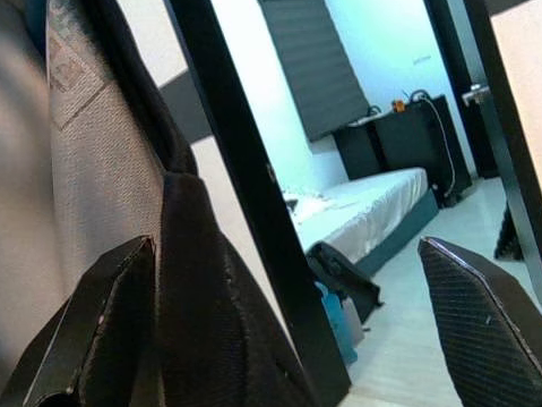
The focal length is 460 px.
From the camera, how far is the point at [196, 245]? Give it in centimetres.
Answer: Its depth is about 9.9 centimetres.
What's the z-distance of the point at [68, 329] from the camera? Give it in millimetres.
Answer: 74 millimetres from the camera.
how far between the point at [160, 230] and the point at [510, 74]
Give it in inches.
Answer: Somewhere around 36.9 inches.
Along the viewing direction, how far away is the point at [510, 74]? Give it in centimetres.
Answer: It's about 88.0 centimetres away.
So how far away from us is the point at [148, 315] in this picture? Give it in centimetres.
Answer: The point at [148, 315] sits about 10.0 centimetres away.
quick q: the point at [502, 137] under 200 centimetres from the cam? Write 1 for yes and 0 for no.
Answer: 1
